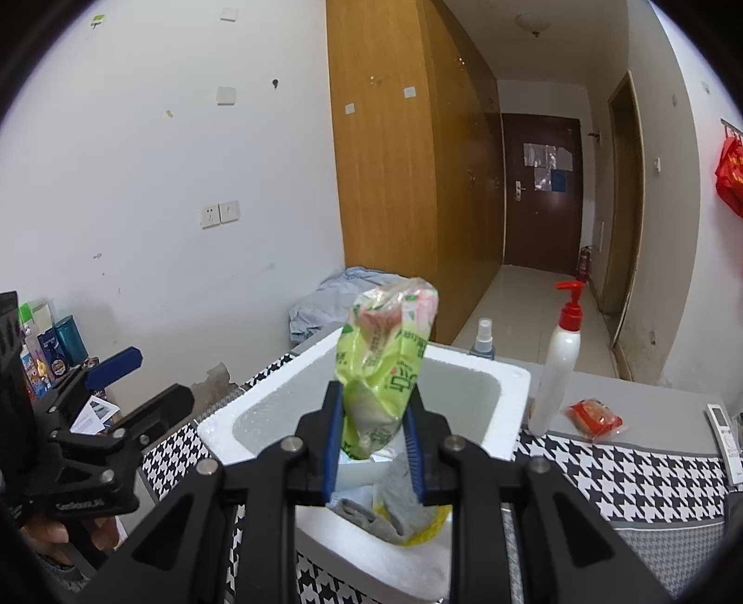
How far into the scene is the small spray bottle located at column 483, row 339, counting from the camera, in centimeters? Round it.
Roughly 34 cm from the viewpoint.
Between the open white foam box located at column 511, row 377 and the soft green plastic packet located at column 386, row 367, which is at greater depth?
The open white foam box, I'd say.
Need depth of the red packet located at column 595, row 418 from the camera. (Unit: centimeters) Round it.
Roughly 28 cm from the viewpoint.
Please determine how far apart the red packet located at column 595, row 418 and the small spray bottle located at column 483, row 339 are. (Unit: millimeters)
Close to 202 mm.
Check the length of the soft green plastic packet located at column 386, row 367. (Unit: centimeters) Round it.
8 cm.
